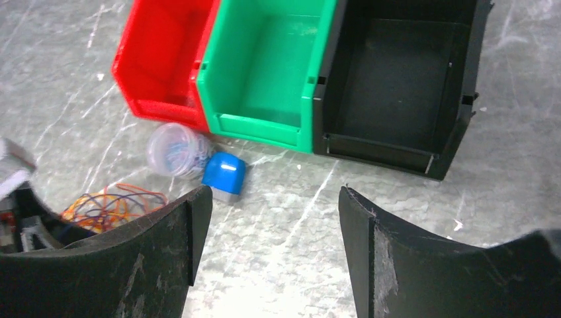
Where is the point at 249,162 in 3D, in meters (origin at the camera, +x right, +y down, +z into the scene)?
(-0.042, 0.006, 0.340)

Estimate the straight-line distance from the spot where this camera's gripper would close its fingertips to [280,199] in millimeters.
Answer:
174

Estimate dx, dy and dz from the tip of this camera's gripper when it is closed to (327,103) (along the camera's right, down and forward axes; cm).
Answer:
(4.3, -6.7, 11.0)

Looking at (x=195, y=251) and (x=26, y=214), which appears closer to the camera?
(x=195, y=251)

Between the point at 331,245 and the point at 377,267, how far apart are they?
0.712 ft

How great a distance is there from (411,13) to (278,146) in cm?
19.9

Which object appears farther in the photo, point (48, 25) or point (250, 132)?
point (48, 25)

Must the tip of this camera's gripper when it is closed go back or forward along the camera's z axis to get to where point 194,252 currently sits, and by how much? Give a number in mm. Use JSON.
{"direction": "back", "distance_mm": 27}

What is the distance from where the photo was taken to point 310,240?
11.93 inches

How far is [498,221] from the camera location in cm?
25.7

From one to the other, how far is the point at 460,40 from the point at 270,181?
233mm

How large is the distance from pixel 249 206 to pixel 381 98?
188 millimetres

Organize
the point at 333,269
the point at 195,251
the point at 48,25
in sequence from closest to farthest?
the point at 195,251 < the point at 333,269 < the point at 48,25

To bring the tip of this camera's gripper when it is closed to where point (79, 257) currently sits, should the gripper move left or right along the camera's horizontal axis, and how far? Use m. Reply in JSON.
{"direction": "left", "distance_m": 0.037}

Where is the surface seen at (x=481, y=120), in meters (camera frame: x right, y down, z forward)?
(0.189, -0.036, 0.276)

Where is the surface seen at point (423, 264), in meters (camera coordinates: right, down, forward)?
(0.028, 0.022, 0.058)

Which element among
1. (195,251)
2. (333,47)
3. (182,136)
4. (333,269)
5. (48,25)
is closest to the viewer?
(195,251)

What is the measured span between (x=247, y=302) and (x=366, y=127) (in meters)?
0.228

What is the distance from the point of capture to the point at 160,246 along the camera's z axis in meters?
0.091

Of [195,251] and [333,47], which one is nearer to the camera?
[195,251]

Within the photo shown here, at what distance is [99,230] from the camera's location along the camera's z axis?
378 millimetres

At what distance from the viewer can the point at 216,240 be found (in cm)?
33.5

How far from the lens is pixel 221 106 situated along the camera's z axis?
0.318 meters

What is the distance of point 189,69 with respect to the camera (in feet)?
1.282

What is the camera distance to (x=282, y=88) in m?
0.342

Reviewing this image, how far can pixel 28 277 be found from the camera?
0.154ft

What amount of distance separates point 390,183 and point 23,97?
60.6 cm
